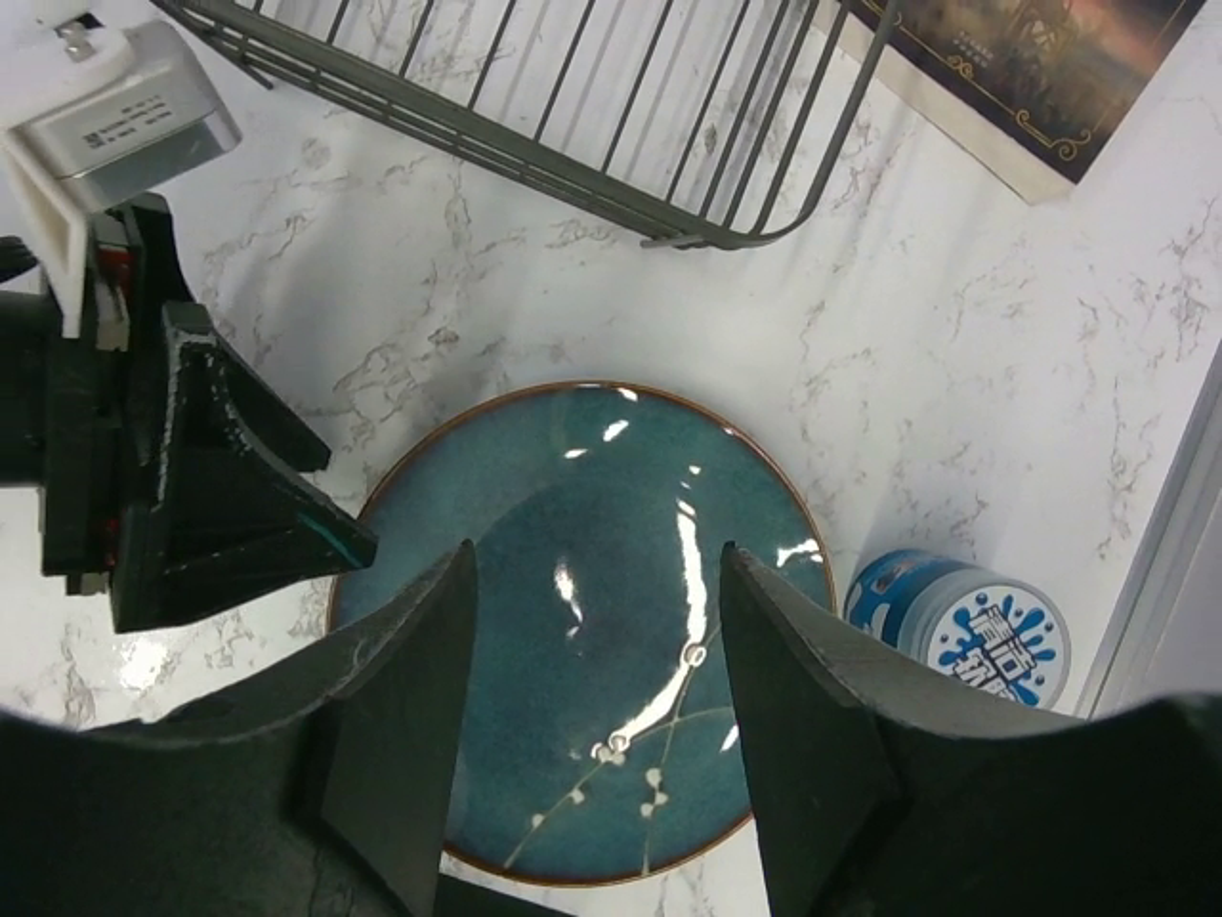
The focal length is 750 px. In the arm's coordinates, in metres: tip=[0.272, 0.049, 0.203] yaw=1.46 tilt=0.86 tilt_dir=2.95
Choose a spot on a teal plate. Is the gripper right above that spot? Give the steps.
Teal plate: pixel (600, 495)
Where the gripper would land: (560, 505)
Error right in the picture ≈ 0.018 m
Error up in the picture ≈ 0.004 m
Picture right, in the arm's axes = (cos(yaw), sin(yaw)) = (cos(1.46), sin(1.46)) = (0.111, 0.994)
Picture up, in the arm's axes = (-sin(yaw), cos(yaw)) = (-0.994, 0.111)
Move = error right × picture right + error up × picture up = 0.018 × (0.111, 0.994) + 0.004 × (-0.994, 0.111) = (-0.002, 0.018) m
New position = tip + move = (0.272, 0.049) + (-0.002, 0.018) = (0.270, 0.067) m
Distance to move = √((-0.002)² + 0.018²) = 0.018 m
Lined up (within 0.02 m)? 0.018 < 0.02, so yes
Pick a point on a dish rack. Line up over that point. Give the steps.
Dish rack: pixel (659, 115)
Where the gripper would land: (560, 505)
Error right in the picture ≈ 0.046 m
Error up in the picture ≈ 0.175 m
Picture right, in the arm's axes = (cos(yaw), sin(yaw)) = (cos(1.46), sin(1.46)) = (0.111, 0.994)
Picture up, in the arm's axes = (-sin(yaw), cos(yaw)) = (-0.994, 0.111)
Move = error right × picture right + error up × picture up = 0.046 × (0.111, 0.994) + 0.175 × (-0.994, 0.111) = (-0.169, 0.065) m
New position = tip + move = (0.272, 0.049) + (-0.169, 0.065) = (0.103, 0.114) m
Distance to move = √((-0.169)² + 0.065²) = 0.181 m
Lined up already (within 0.02 m)? 0.181 ≥ 0.02, so no
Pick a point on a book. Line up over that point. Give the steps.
Book: pixel (1028, 81)
Where the gripper would land: (560, 505)
Error right in the picture ≈ 0.208 m
Error up in the picture ≈ 0.188 m
Picture right, in the arm's axes = (cos(yaw), sin(yaw)) = (cos(1.46), sin(1.46)) = (0.111, 0.994)
Picture up, in the arm's axes = (-sin(yaw), cos(yaw)) = (-0.994, 0.111)
Move = error right × picture right + error up × picture up = 0.208 × (0.111, 0.994) + 0.188 × (-0.994, 0.111) = (-0.164, 0.228) m
New position = tip + move = (0.272, 0.049) + (-0.164, 0.228) = (0.108, 0.277) m
Distance to move = √((-0.164)² + 0.228²) = 0.281 m
Lined up already (within 0.02 m)? 0.281 ≥ 0.02, so no
